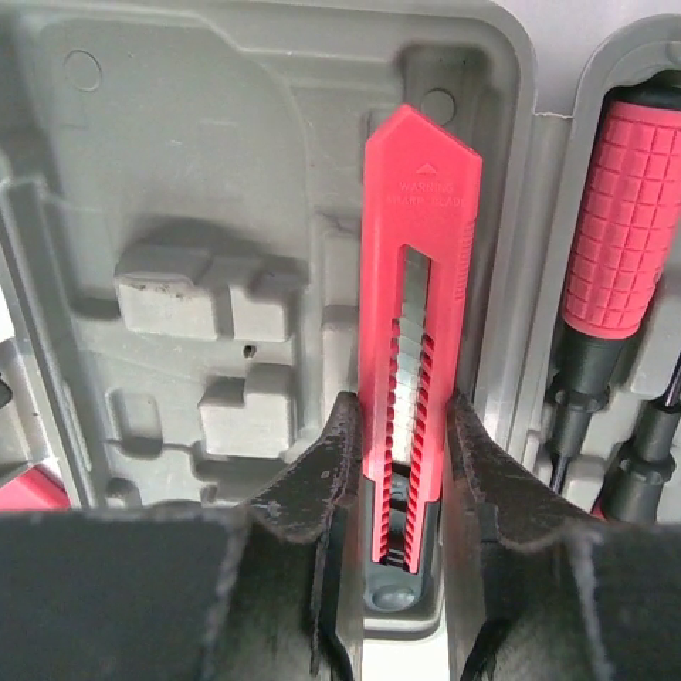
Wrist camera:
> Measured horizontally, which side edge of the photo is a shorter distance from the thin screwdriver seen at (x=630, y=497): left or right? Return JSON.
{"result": "right"}
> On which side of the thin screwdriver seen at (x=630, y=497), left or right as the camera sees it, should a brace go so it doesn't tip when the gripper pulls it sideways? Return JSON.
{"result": "left"}
